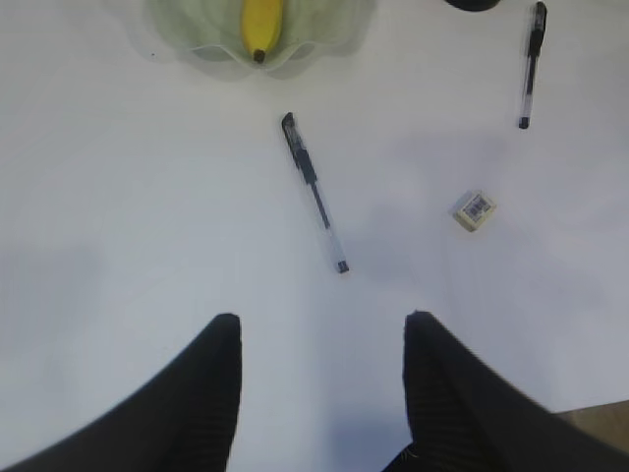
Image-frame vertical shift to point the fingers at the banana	Up.
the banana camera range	0.413 meters.
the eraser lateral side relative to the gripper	Right.
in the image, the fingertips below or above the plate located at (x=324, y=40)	Below.
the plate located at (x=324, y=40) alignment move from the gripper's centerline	Right by 0.004 meters / up by 0.066 meters.
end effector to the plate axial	0.395 meters.
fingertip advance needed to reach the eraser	0.300 meters.
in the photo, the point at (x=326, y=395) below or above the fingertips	Below.
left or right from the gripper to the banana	Left.
